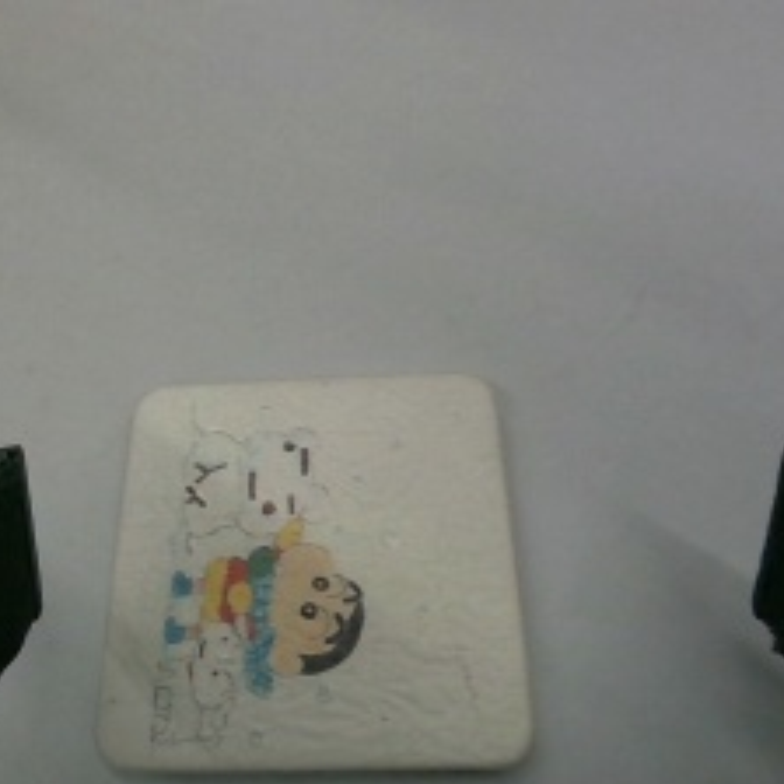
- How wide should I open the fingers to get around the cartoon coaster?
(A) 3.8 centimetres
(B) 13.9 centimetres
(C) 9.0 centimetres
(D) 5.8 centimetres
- (D) 5.8 centimetres
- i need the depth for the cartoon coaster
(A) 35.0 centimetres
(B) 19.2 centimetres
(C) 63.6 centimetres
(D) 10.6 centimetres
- (D) 10.6 centimetres
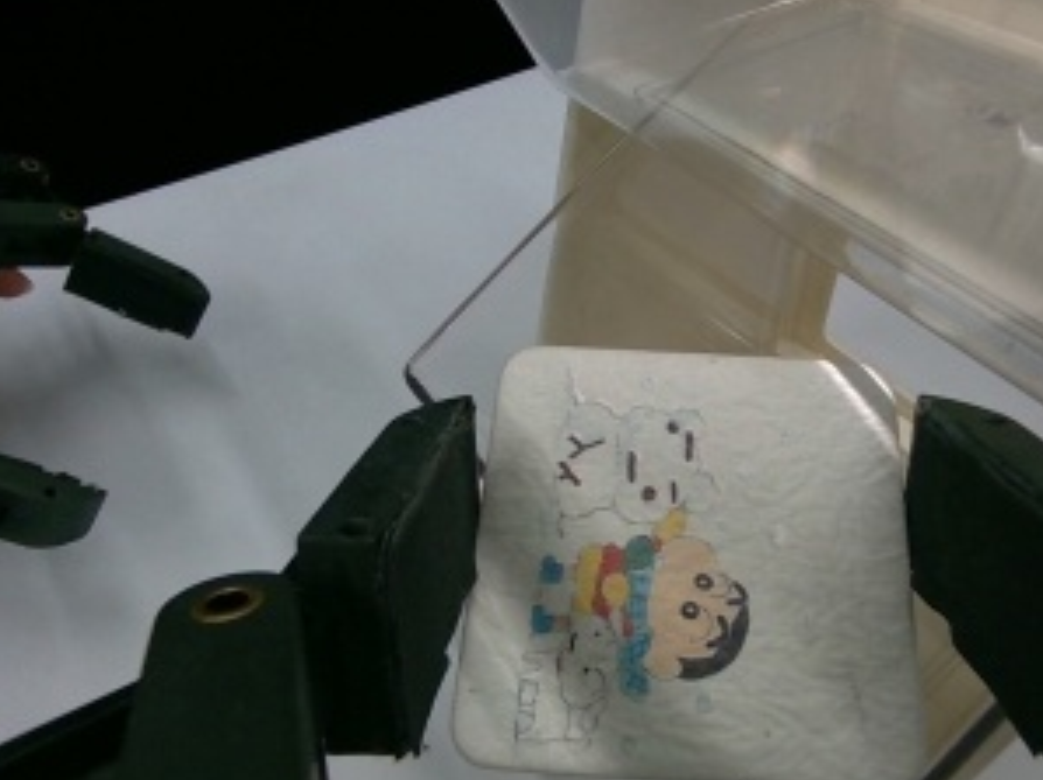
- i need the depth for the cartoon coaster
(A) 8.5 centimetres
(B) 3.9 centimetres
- (A) 8.5 centimetres
